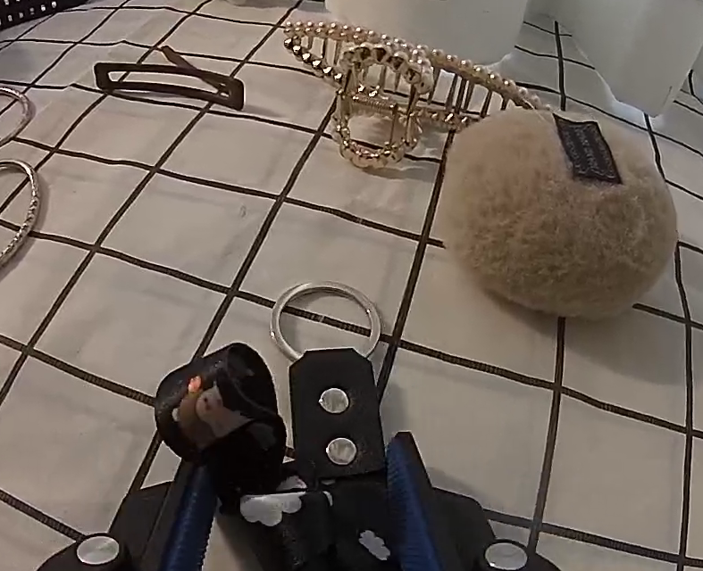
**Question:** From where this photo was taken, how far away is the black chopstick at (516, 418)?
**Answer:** I don't see any black chopstick in this image.

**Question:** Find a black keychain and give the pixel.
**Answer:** (342, 519)

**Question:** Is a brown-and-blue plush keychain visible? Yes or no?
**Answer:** No

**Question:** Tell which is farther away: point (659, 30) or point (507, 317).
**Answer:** Point (659, 30)

